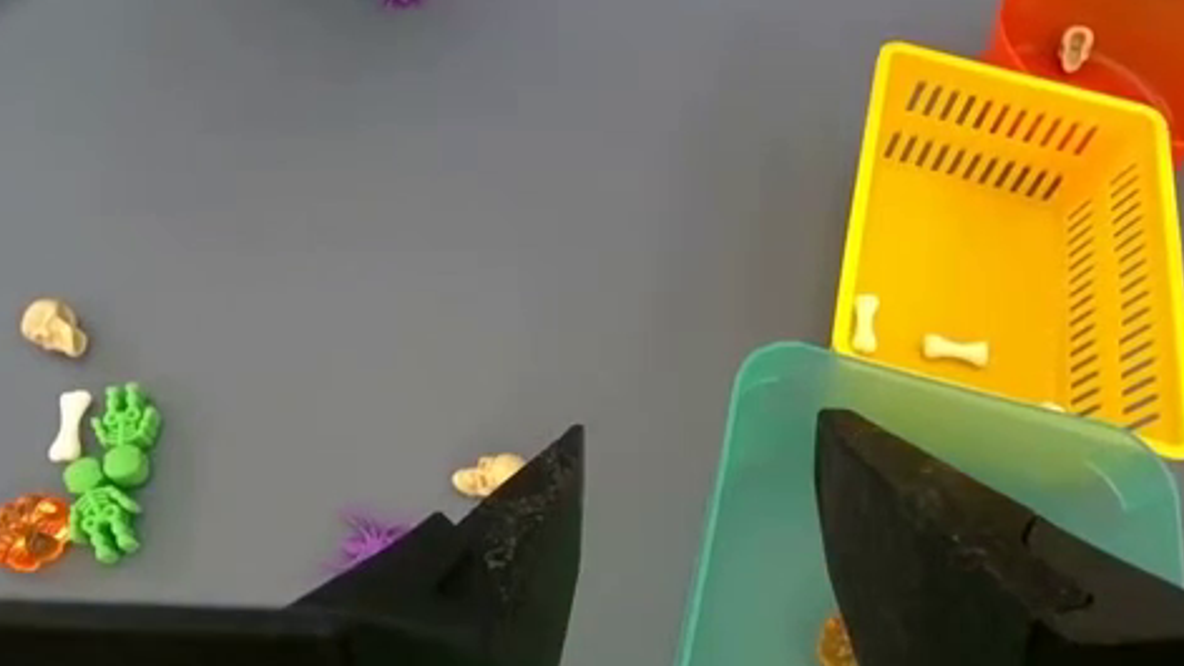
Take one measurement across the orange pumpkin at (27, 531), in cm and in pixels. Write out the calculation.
True size ≈ 2.3 cm
Edges: (27, 496), (27, 571)
Size in pixels = 571 - 496 = 75 px
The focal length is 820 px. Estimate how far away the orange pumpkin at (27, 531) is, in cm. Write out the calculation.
Distance = focal length · true size / size in pixels = 820 · 2.3 / 75 = 25.1 cm
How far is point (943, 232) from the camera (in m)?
0.344
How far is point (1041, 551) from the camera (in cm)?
6.6
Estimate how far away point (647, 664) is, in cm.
25.2
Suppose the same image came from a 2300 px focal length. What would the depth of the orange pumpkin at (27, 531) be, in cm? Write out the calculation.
Distance = focal length · true size / size in pixels = 2300 · 2.3 / 75 = 70.5 cm
